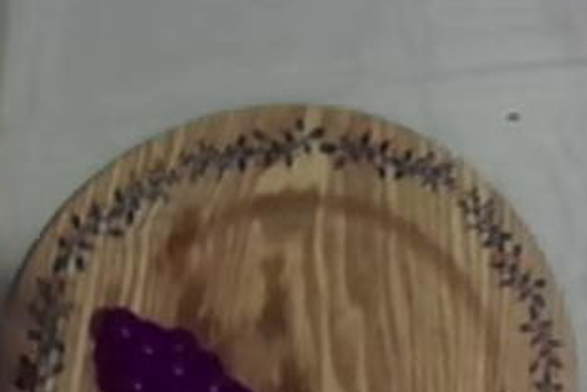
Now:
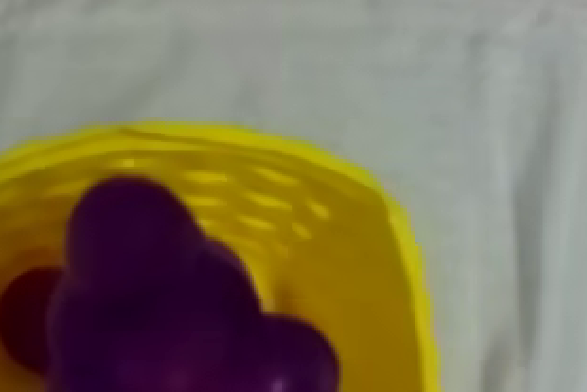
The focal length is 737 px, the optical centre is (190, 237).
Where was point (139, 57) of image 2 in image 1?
out of view
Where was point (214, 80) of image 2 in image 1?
out of view
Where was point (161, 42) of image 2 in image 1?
out of view
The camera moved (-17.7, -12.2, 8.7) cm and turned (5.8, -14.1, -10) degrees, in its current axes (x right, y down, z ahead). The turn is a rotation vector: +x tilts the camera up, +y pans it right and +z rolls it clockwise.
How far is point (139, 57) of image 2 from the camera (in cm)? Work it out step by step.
Same point in image 1: out of view, so can't triangulate
Depth: about 39.1 cm
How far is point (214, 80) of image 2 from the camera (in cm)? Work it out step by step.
Same point in image 1: out of view, so can't triangulate
Depth: about 38.5 cm
